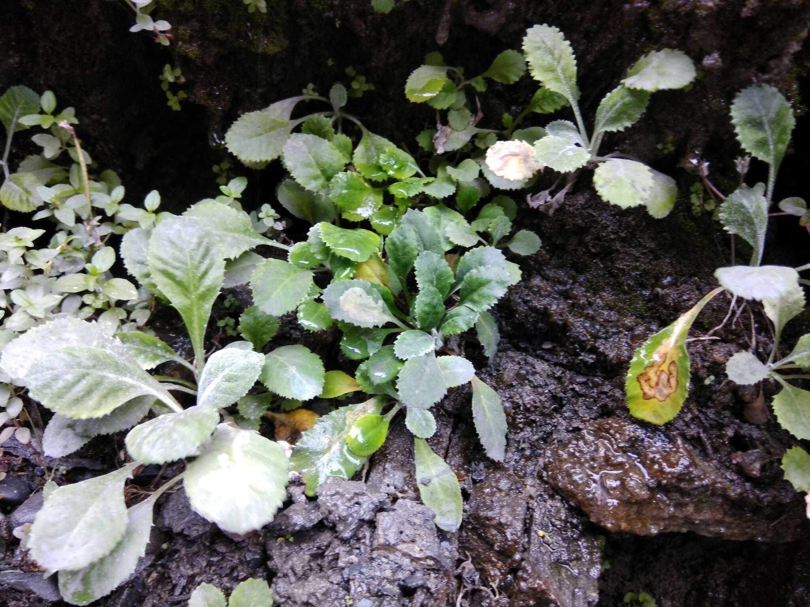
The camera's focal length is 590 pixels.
**Question:** How far does the yellowing leaf at 662,371 lie from the point of view of this shot?
Options: 0.402 metres | 0.242 metres
**Answer:** 0.242 metres

**Question:** I want to know how far the rosette of leaves at 399,334 is from the camera.
Options: 0.264 metres | 0.494 metres | 0.141 metres | 0.075 metres
**Answer:** 0.264 metres

**Question:** What distance is there between the rosette of leaves at 399,334 and the green glossy leaf at 187,272?
Options: 0.046 metres | 0.022 metres | 0.097 metres | 0.206 metres
**Answer:** 0.097 metres

**Question:** The green glossy leaf at 187,272 closer than 0.1 metres to the lens?
Options: Yes | No
**Answer:** No

**Question:** The wet rock at 664,485 to the yellowing leaf at 662,371, how far?
Options: 0.098 metres | 0.046 metres
**Answer:** 0.046 metres

**Question:** How far into the scene is the wet rock at 664,485, counting from the camera?
Options: 0.237 metres | 0.373 metres
**Answer:** 0.237 metres

**Question:** Give me the depth of the spot at 641,246.
Options: 0.424 metres | 0.185 metres | 0.280 metres | 0.122 metres
**Answer:** 0.280 metres

**Question:** what is distance of the spot at 121,119 to the camera
Options: 0.510 metres | 0.204 metres | 0.129 metres | 0.322 metres
**Answer:** 0.322 metres

